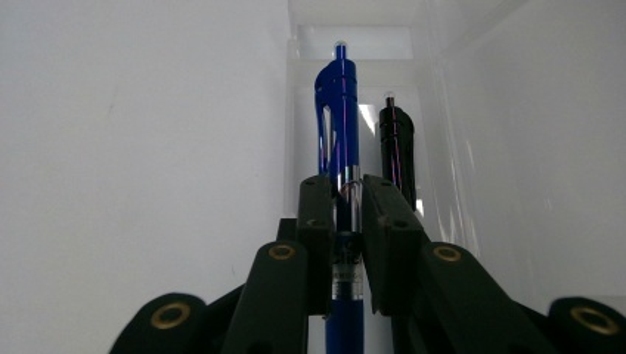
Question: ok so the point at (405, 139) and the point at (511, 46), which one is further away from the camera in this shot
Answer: the point at (511, 46)

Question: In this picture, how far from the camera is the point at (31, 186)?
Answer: approx. 15.1 cm

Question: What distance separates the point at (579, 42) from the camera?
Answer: approx. 17.9 cm

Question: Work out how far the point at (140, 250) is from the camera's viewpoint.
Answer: approx. 14.1 cm

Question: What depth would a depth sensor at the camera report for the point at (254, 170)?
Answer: approx. 15.4 cm

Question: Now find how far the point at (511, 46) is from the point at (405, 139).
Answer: approx. 9.3 cm

